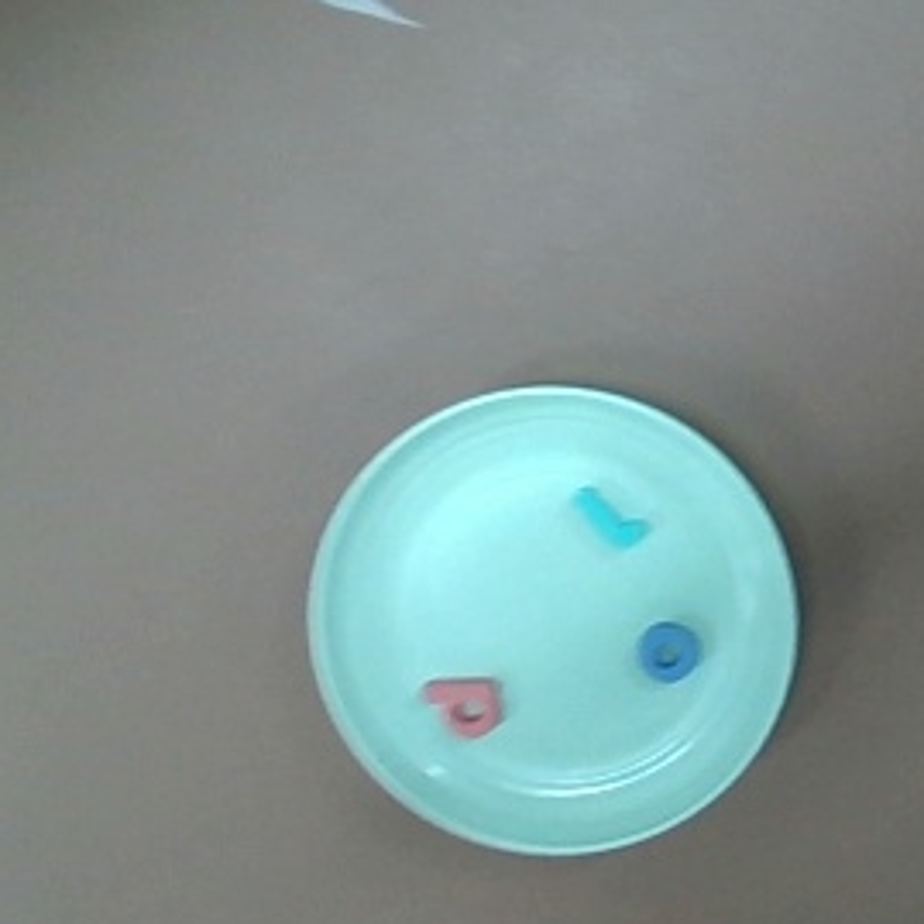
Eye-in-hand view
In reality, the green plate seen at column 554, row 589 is 19.8 cm wide.
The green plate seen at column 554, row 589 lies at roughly 55.9 cm from the camera.
